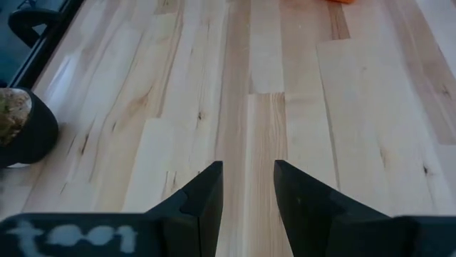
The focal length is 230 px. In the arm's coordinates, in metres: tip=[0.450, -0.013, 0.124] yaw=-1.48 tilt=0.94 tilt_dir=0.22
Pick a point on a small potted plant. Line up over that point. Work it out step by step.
Small potted plant: pixel (29, 127)
Spot straight below the gripper: (265, 224)
Error right in the image ~ -0.256 m
Error up in the image ~ 0.104 m
Image right, in the arm's axes = (cos(yaw), sin(yaw)) = (cos(-1.48), sin(-1.48)) = (0.091, -0.996)
Image up, in the arm's axes = (-sin(yaw), cos(yaw)) = (0.996, 0.091)
Move = error right * image right + error up * image up = -0.256 * (0.091, -0.996) + 0.104 * (0.996, 0.091) = (0.080, 0.264) m
New position = tip + move = (0.450, -0.013) + (0.080, 0.264) = (0.530, 0.251) m
Length of the move = sqrt(0.080**2 + 0.264**2) = 0.276 m
Lined up to begin with (within 0.02 m)? 0.276 >= 0.02, so no
